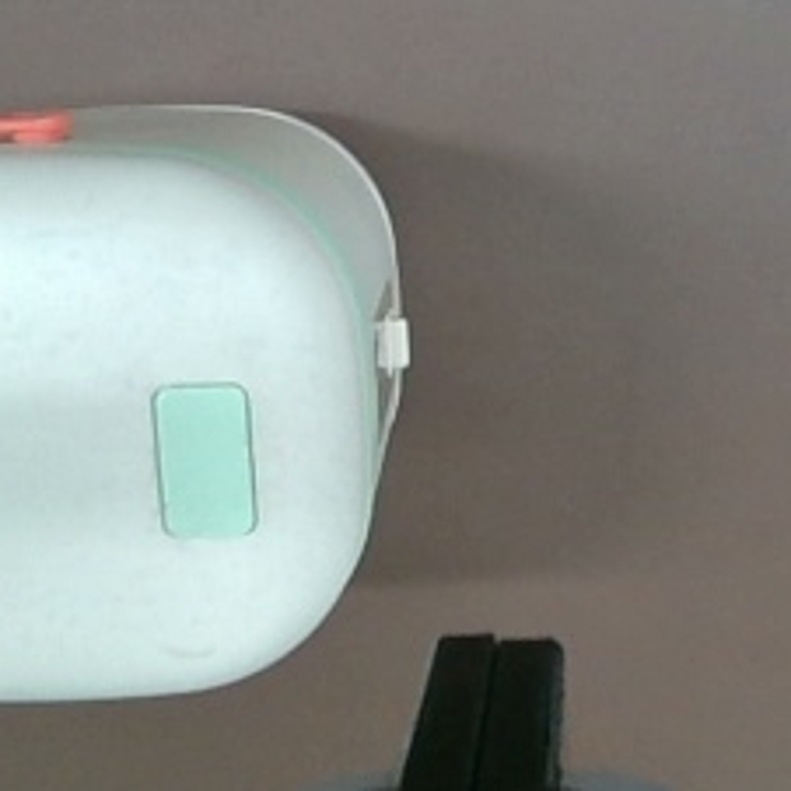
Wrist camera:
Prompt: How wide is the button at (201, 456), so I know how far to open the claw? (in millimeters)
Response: 26 mm

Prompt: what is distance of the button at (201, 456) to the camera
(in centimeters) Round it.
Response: 36 cm

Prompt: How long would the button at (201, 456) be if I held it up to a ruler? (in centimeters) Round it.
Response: 4 cm

